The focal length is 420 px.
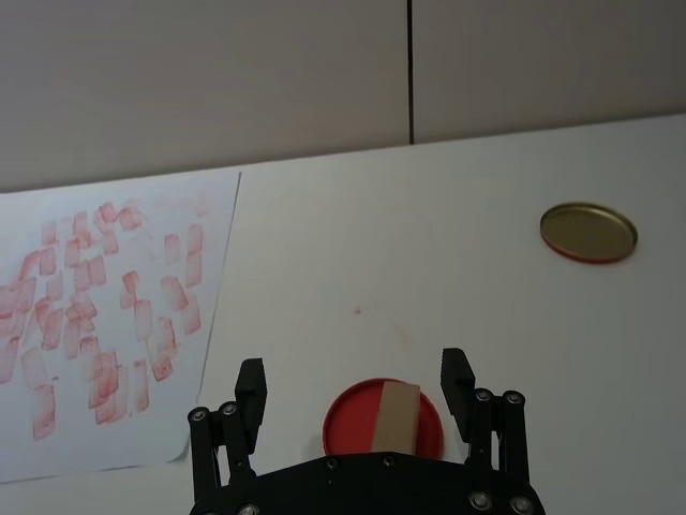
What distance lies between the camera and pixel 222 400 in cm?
26.0

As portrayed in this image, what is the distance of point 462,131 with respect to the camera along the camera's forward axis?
443 mm

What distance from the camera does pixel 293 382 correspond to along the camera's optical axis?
265 mm

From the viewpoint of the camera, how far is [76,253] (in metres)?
0.377

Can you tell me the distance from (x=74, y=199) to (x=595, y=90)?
21.49 inches

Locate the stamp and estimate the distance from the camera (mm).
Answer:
(393, 420), 212 mm

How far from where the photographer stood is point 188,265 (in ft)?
1.149

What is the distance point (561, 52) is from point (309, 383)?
374 millimetres

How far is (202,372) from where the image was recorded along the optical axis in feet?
0.910

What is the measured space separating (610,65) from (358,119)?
0.246 m

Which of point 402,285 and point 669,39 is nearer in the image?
point 402,285

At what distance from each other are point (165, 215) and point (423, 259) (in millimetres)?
248

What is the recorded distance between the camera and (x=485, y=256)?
32.1 cm

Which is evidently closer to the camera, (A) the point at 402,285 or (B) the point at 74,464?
(B) the point at 74,464

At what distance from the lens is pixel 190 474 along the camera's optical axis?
0.757ft

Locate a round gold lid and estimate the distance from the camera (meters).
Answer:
[588,232], 0.321 meters

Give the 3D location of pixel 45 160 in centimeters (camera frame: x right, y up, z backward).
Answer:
(-31.9, 10.5, -45.0)

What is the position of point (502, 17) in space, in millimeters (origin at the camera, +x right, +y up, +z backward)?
(141, 211, -368)

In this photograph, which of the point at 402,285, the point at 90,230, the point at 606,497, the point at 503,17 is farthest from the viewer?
the point at 90,230
